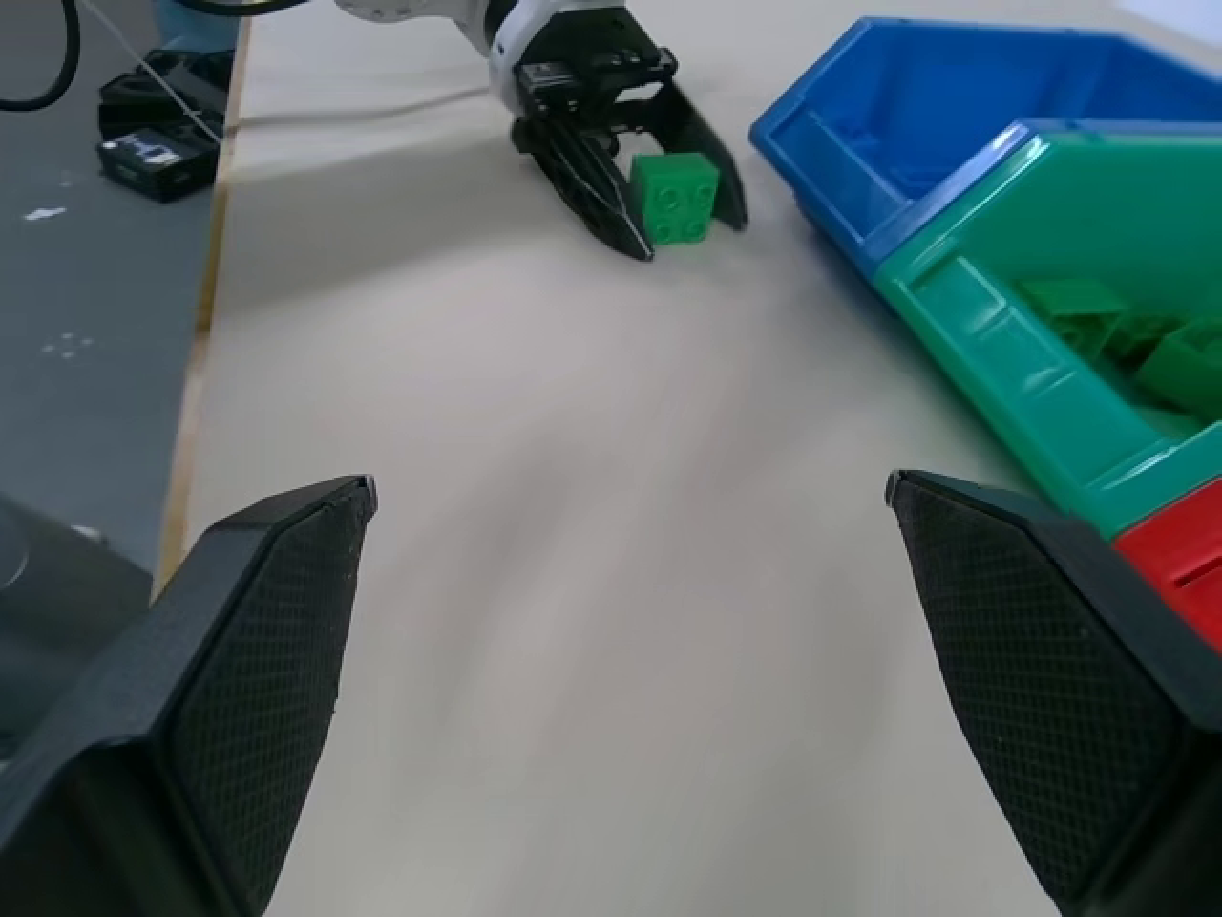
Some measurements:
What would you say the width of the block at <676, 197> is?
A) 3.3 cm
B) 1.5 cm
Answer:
A) 3.3 cm
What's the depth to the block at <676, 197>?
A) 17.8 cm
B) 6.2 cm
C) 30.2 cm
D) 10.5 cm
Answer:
C) 30.2 cm
